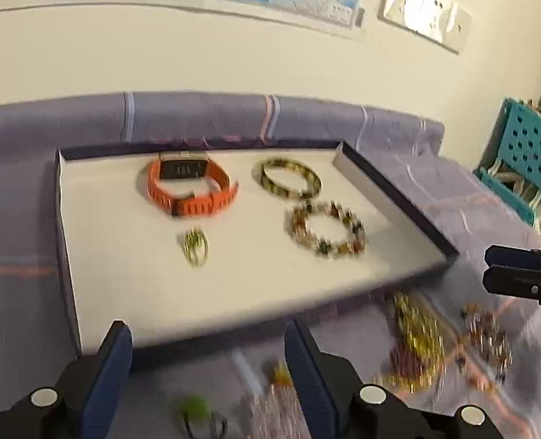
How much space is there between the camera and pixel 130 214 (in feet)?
0.82

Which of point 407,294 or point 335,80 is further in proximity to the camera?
point 335,80

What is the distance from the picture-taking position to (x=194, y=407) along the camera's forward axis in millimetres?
148

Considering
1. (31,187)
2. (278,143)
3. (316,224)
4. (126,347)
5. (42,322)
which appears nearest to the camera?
(126,347)

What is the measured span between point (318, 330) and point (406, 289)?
85 mm

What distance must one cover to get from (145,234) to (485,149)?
0.96 m

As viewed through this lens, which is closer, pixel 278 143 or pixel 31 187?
pixel 31 187

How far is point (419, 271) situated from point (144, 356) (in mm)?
196

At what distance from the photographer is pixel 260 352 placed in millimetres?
194

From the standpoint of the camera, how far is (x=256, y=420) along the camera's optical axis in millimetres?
161

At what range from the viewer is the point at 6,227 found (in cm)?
20.3

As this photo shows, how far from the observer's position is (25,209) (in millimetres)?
222

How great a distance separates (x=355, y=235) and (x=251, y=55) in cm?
23.7

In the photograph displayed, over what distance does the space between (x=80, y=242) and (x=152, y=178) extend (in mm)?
79

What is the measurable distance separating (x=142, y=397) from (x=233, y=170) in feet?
0.74

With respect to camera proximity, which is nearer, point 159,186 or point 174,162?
point 159,186

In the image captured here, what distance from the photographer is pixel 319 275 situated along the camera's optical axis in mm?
257

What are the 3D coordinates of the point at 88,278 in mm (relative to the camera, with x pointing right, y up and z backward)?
(-110, -36, -195)

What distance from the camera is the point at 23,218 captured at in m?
0.21

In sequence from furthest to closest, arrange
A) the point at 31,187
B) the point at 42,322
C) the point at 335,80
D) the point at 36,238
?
the point at 335,80 > the point at 31,187 > the point at 36,238 > the point at 42,322

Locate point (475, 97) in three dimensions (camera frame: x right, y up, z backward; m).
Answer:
(0.477, 0.275, -0.685)

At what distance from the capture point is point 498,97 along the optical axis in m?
0.75

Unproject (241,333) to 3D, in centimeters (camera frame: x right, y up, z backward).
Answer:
(-1.4, -5.9, -17.7)
